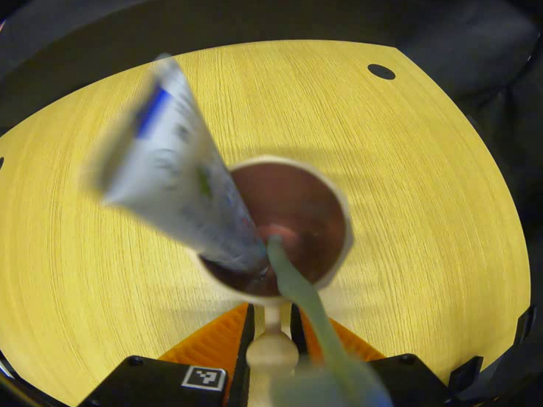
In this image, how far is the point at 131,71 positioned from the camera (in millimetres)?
279

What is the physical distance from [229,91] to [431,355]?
0.420 m

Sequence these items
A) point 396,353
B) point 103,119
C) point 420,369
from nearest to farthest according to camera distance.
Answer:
point 420,369 < point 396,353 < point 103,119

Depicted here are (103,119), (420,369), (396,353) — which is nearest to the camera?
(420,369)

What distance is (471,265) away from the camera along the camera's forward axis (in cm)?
19.0

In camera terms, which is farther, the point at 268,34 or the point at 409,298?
the point at 268,34

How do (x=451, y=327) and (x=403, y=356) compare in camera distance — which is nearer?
(x=403, y=356)

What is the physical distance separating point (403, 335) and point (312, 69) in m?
0.392

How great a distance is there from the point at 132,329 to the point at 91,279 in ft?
0.250

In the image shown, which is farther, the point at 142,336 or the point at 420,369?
the point at 142,336

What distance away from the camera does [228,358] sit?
80 mm

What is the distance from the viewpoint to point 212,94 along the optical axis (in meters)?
0.267

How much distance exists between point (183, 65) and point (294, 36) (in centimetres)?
20.6

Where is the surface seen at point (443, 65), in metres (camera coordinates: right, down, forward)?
(0.416, -0.391, 0.362)

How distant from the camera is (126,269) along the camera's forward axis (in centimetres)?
18.9

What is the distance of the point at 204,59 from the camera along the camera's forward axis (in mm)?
293

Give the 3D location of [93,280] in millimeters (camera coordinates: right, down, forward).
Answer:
(-189, 90, 184)

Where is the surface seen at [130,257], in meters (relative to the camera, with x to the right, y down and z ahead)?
(-0.136, 0.058, 0.193)

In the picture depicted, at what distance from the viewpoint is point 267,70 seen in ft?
0.936

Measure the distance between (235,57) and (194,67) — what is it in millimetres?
65

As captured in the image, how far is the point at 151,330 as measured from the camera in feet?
0.553

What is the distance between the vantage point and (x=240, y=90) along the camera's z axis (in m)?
0.269

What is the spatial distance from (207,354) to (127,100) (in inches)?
13.74
